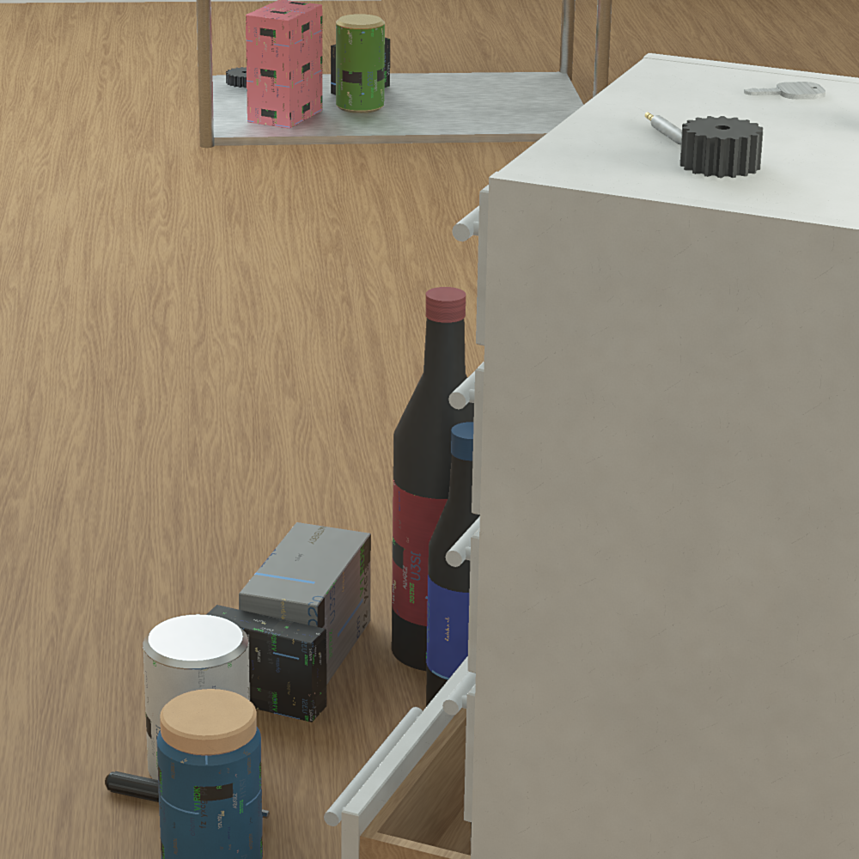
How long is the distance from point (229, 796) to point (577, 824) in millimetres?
266

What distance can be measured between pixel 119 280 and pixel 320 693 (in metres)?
0.961

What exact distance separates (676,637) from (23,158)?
1.889m

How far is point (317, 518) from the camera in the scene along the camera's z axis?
2.076m

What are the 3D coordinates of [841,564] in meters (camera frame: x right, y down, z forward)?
(0.220, 0.072, 1.251)

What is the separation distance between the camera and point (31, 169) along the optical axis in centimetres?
297.4

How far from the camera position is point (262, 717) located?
1.766m

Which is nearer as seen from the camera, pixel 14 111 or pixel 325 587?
pixel 325 587

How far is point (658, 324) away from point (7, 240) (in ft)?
5.316

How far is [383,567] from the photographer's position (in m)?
1.992

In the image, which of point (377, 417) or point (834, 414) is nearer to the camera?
point (834, 414)

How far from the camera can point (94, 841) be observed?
1613 millimetres

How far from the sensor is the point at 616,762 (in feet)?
4.444

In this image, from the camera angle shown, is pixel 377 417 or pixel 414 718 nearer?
pixel 414 718

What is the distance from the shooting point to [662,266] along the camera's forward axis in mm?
1226

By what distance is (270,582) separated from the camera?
1.792 meters

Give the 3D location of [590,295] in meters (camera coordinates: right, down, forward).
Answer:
(0.086, -0.072, 1.249)
